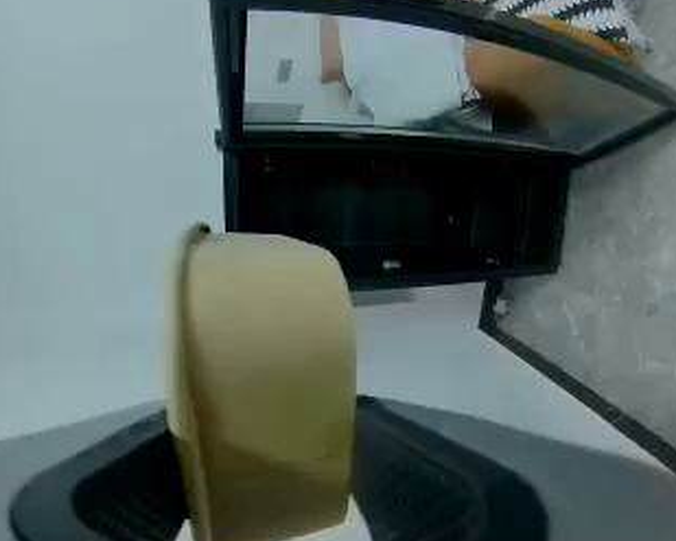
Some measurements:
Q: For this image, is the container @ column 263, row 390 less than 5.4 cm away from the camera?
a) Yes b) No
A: b)
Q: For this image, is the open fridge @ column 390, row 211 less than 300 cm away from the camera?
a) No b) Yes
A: b)
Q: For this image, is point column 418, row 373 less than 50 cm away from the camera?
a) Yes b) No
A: b)
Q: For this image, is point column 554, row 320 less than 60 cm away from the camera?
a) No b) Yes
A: a)
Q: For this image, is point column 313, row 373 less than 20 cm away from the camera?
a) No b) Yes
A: b)
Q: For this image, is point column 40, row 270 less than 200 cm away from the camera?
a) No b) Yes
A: b)
